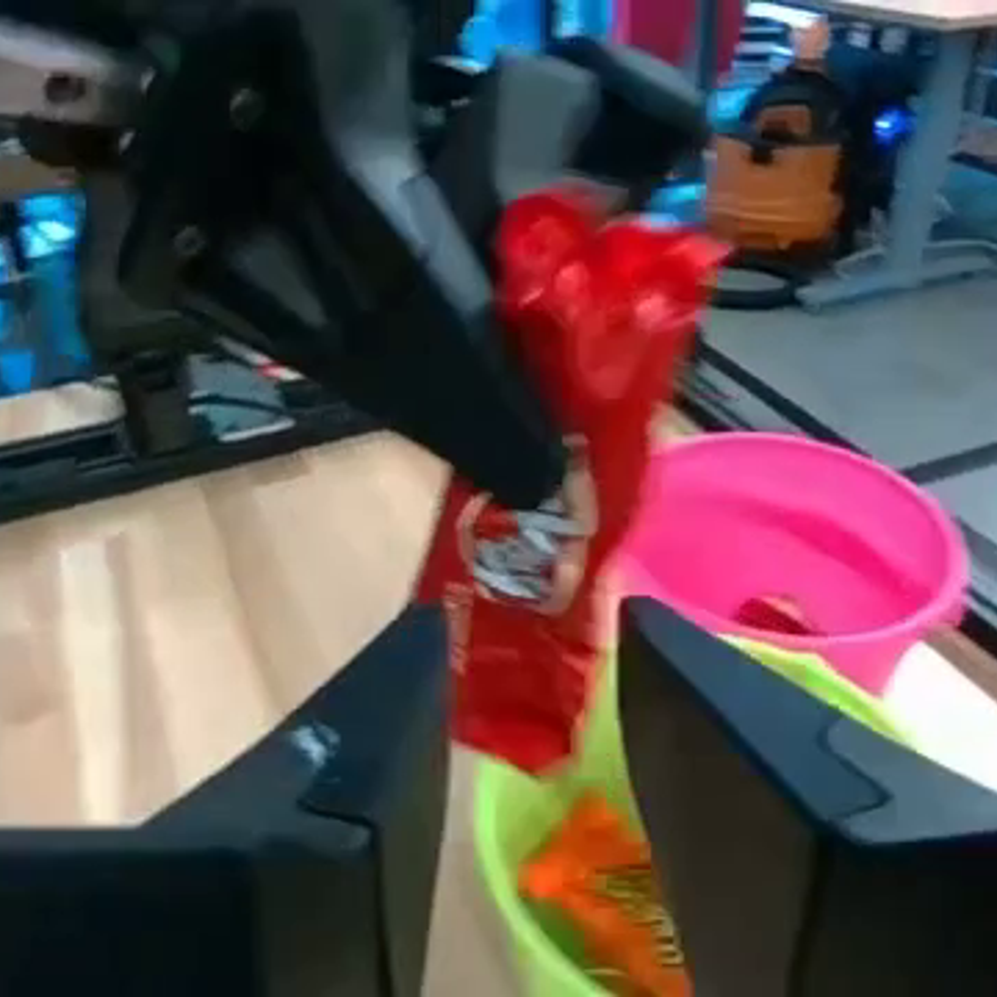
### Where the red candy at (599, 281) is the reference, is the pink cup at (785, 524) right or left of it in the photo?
right

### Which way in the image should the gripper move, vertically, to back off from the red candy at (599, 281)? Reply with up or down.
down

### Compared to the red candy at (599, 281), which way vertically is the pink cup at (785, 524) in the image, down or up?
down

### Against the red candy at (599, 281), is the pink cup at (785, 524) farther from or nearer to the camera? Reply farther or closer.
farther

